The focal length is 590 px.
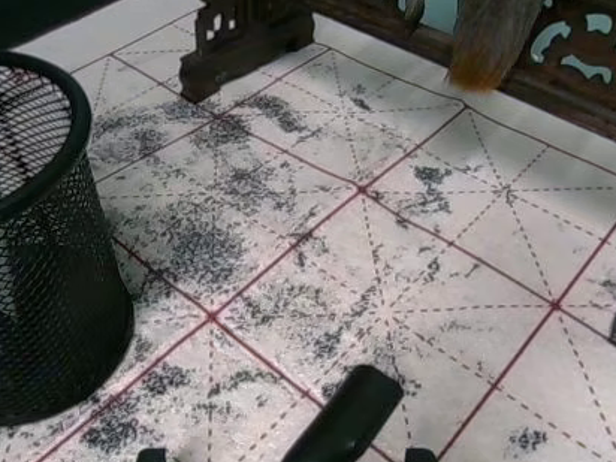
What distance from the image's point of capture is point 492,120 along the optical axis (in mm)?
343

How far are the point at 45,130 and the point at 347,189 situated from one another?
0.147 metres

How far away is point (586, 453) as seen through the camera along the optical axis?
204 mm

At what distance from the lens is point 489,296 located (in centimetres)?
25.2

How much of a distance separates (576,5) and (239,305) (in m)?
0.172

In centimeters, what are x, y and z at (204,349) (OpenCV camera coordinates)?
(-4.1, 4.6, 22.4)

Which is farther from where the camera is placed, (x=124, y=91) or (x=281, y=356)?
(x=124, y=91)

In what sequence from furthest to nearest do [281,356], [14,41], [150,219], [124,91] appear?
[14,41] → [124,91] → [150,219] → [281,356]

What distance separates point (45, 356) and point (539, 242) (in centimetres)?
21.4

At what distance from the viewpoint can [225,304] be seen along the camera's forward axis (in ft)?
0.788

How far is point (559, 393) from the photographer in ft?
0.723

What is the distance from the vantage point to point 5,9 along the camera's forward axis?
1.368 ft

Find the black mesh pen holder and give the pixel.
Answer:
[23, 310]

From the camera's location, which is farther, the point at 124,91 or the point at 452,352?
the point at 124,91

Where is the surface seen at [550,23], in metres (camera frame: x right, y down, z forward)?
(0.094, -0.080, 0.244)

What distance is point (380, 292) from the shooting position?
25.0cm

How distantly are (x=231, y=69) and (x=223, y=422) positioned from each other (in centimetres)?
22.1

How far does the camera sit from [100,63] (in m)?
0.369
